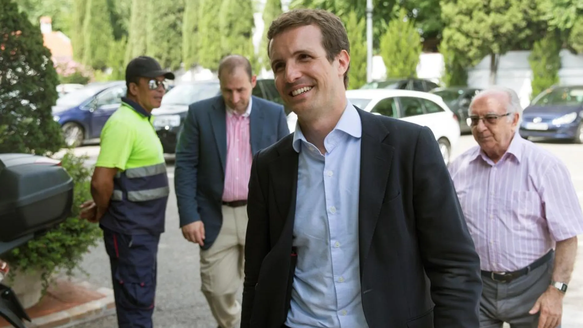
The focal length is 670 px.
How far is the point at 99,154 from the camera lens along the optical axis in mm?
4262

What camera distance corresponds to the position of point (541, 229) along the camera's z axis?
10.6 ft

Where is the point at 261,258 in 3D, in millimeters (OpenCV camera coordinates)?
(-101, 321, 2289)

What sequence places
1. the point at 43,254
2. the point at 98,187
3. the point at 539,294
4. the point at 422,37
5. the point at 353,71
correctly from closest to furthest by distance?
the point at 539,294, the point at 98,187, the point at 43,254, the point at 353,71, the point at 422,37

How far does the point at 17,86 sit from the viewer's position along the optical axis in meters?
5.26

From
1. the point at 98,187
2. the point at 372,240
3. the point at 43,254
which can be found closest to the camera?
the point at 372,240

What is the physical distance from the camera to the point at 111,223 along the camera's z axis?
4.21 metres

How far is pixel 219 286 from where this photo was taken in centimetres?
460

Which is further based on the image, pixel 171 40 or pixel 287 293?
pixel 171 40

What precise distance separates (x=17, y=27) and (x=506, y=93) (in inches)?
150

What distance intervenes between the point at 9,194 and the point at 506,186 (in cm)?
227

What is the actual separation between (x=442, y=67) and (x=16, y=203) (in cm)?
3073

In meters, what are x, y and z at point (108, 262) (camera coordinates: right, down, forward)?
(-1.95, 1.05, 7.15)

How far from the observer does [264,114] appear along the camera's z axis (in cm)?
463

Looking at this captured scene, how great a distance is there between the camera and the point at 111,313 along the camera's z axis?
18.0ft

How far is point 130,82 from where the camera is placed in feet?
14.7

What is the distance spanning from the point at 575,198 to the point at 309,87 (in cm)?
174

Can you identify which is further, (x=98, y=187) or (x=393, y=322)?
(x=98, y=187)

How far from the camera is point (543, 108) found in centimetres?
1809

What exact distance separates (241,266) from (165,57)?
4163 centimetres

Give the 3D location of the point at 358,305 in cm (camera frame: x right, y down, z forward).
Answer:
(20, 43, 203)

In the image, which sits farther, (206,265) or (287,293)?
(206,265)

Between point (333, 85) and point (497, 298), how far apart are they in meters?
1.74
